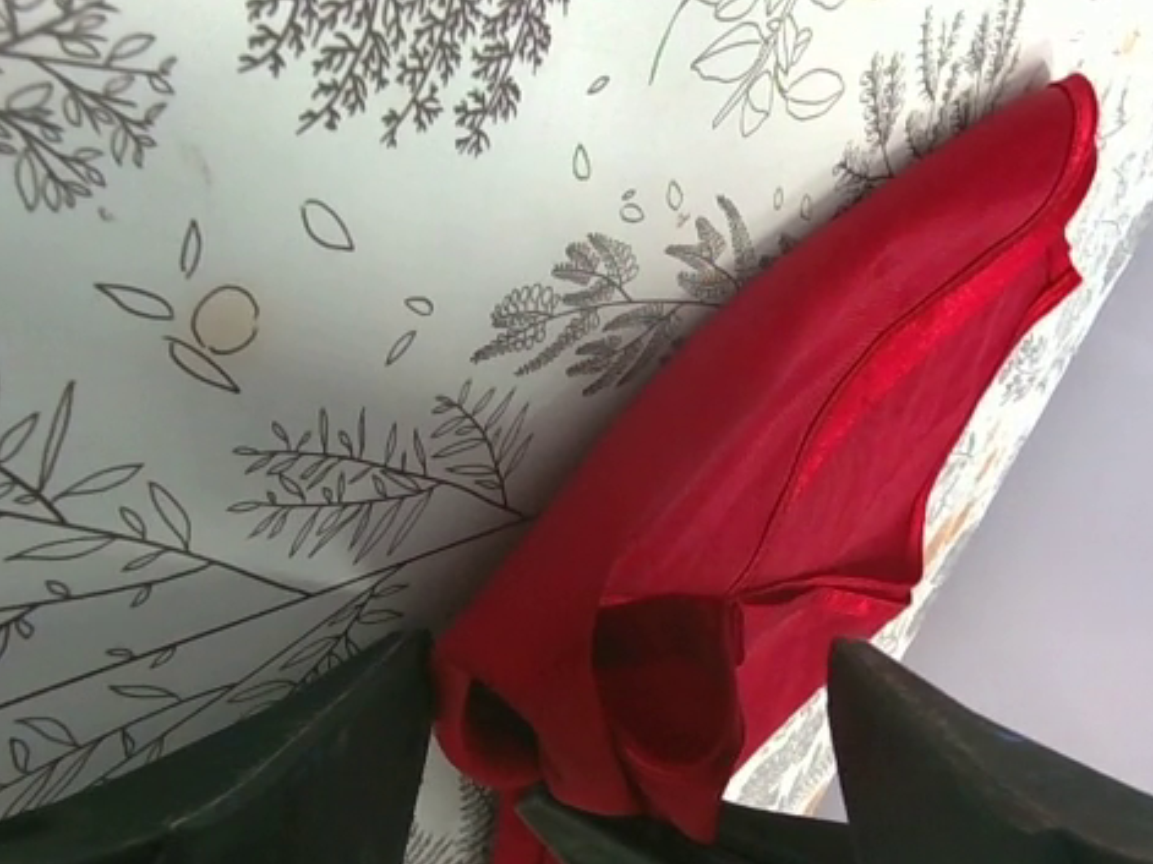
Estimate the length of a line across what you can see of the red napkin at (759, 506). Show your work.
True size ≈ 24.0 cm
Endpoints: (493, 861), (1082, 79)
Size in the image = √((1082 - 493)² + (861 - 79)²) = 979 px
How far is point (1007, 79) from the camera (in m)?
0.235
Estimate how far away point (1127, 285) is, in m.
0.581
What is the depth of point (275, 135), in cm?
8.8
